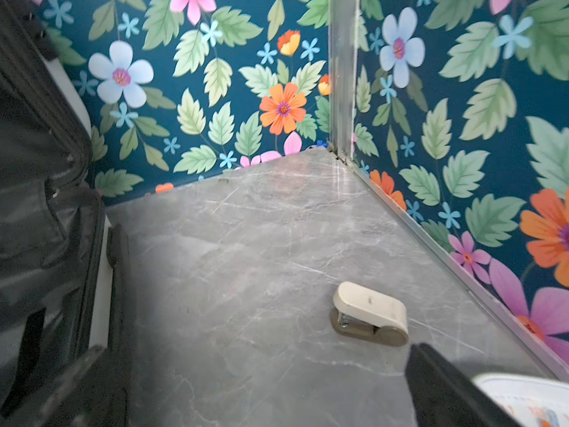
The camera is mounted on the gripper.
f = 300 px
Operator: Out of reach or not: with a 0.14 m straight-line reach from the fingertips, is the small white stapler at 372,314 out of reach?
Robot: Yes.
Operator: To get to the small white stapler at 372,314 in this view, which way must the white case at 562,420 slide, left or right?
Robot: Left.
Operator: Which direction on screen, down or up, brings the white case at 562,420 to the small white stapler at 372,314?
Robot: Up.
